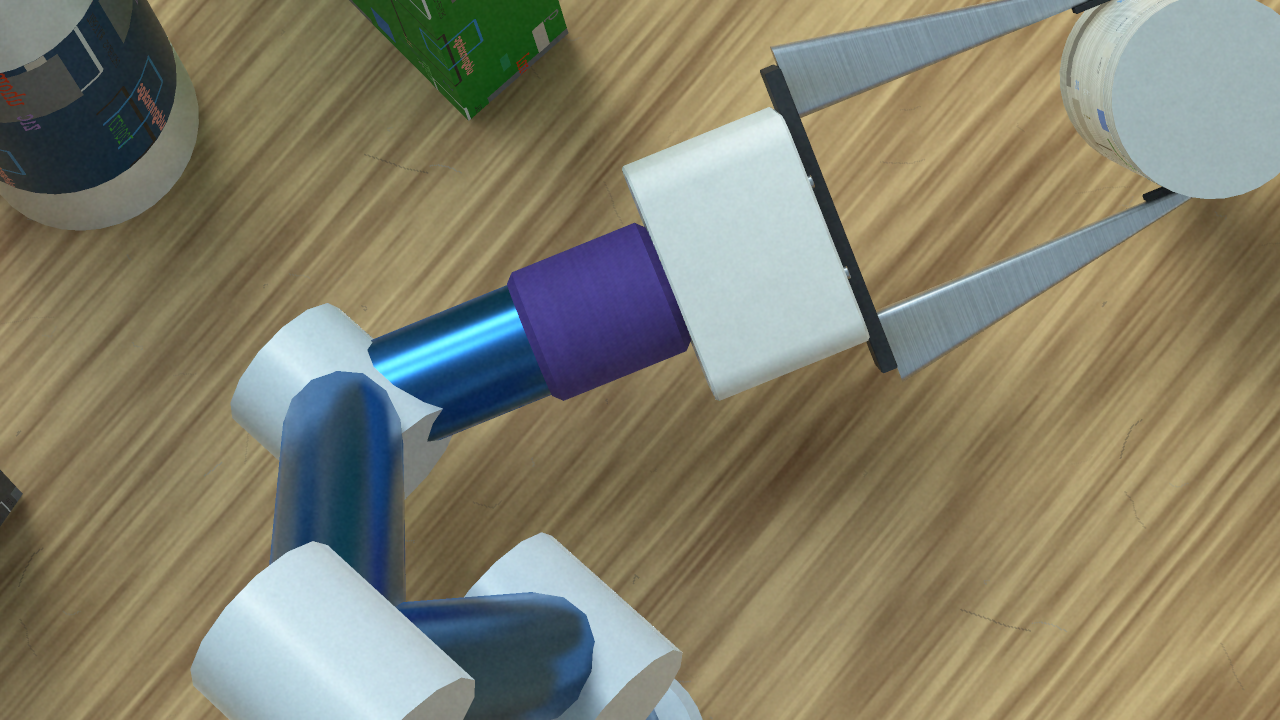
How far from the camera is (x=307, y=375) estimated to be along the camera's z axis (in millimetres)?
1267

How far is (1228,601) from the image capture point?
134.7 cm

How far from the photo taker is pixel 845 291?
4.159 feet

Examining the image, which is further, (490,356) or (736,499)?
(736,499)

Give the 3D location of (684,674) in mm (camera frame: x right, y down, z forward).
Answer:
(16, 116, 1359)

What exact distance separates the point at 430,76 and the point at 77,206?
0.475ft

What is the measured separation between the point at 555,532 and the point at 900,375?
0.16 metres

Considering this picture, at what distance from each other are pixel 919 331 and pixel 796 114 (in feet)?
0.29

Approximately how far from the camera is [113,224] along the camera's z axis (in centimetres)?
143.9

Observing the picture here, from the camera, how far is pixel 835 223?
1279 mm

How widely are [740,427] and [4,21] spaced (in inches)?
12.50

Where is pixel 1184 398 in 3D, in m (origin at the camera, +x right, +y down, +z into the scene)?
(0.202, 0.014, 1.373)

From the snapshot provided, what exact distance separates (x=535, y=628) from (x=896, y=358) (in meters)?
0.23

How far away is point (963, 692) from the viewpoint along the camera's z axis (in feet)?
4.42

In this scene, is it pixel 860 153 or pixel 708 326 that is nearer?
pixel 708 326

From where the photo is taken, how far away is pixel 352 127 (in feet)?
4.73

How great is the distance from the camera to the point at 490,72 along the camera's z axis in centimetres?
141.8

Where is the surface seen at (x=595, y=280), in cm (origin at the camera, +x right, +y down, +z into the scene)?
(-1.5, -2.7, 126.7)

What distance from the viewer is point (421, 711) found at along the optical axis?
1000mm

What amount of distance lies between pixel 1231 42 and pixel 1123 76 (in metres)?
0.04
